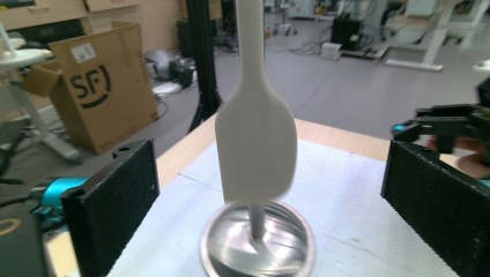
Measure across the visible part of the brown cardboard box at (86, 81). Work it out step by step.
True size ≈ 66.5 cm
Endpoints: (77, 38), (103, 152)
Apparent size = √((103 - 77)² + (152 - 38)²) = 117 px
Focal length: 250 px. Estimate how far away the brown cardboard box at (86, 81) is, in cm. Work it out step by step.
Depth = focal length · true size / apparent size = 250 · 66.5 / 117 = 142.1 cm
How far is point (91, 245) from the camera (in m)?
0.063
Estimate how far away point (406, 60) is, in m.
2.916
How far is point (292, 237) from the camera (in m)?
0.328
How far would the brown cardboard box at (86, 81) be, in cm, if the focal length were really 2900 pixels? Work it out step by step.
Depth = focal length · true size / apparent size = 2900 · 66.5 / 117 = 1648.3 cm
